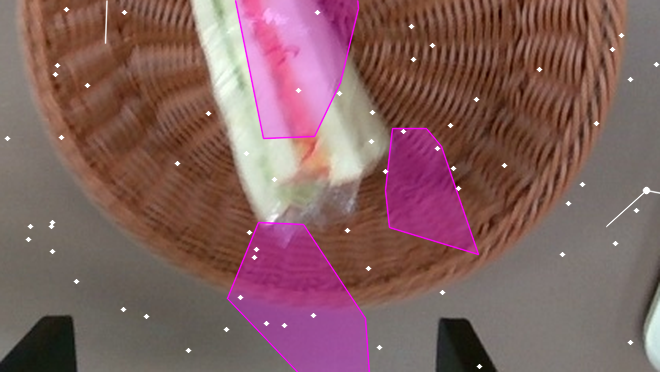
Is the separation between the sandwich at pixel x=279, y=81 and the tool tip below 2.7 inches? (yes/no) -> no
